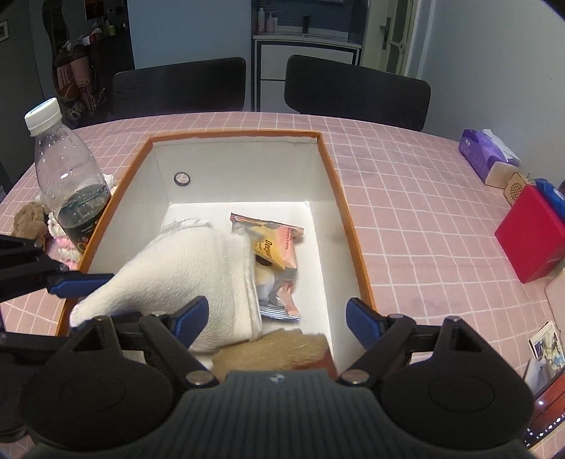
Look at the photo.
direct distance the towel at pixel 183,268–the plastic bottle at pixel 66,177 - 12.5cm
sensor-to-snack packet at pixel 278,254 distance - 27.6cm
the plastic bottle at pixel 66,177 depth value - 15.6cm
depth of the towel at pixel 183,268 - 17.9cm
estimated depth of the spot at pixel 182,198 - 36.2cm
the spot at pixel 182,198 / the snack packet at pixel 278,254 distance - 18.1cm
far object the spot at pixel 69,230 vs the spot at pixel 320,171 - The spot at pixel 320,171
